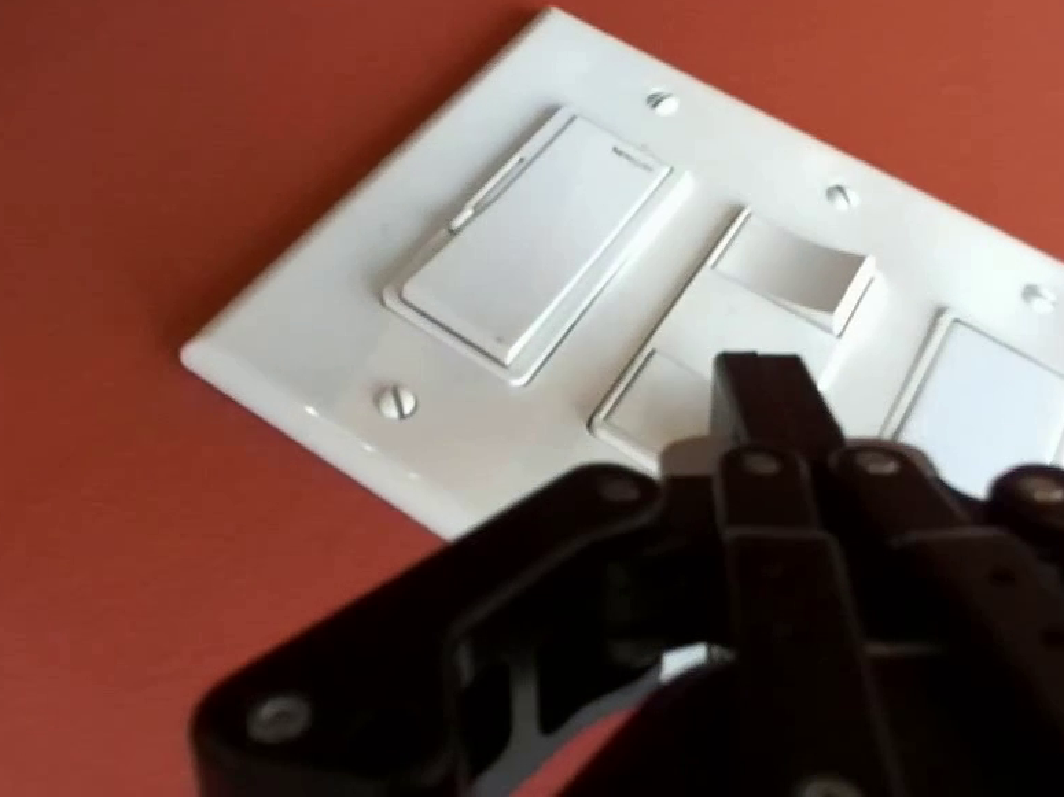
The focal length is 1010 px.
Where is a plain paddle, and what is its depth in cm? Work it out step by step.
Position in the image: (987, 399)
Edges: (916, 381), (1056, 455)
Size in the image = √((1056 - 916)² + (455 - 381)²) = 158 px
Physical size ≈ 2.9 cm
Distance from the camera = focal length · physical size / size in the image = 1010 · 2.9 / 158 = 18.5 cm
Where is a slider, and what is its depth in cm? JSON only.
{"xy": [463, 220], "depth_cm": 19.9}
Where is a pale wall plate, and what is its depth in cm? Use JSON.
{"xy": [315, 360], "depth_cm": 18.0}
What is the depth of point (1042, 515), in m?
0.115
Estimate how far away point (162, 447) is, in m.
0.176
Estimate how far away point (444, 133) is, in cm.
21.3
